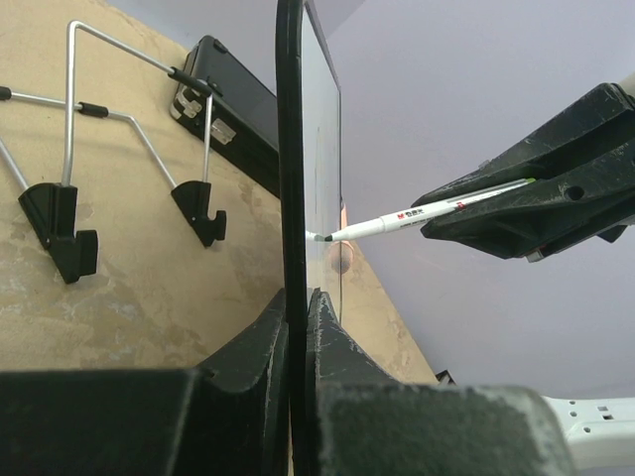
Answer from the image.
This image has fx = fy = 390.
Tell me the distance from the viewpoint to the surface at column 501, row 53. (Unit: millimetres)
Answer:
683 mm
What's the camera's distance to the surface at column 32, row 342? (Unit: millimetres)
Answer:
227 mm
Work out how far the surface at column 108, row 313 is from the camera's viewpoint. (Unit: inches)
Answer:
10.8 in
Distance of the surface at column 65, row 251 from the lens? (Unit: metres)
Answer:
0.257 m
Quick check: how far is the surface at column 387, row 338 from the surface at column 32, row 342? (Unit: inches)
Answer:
19.6 in
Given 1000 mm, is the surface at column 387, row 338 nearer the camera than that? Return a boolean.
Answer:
true
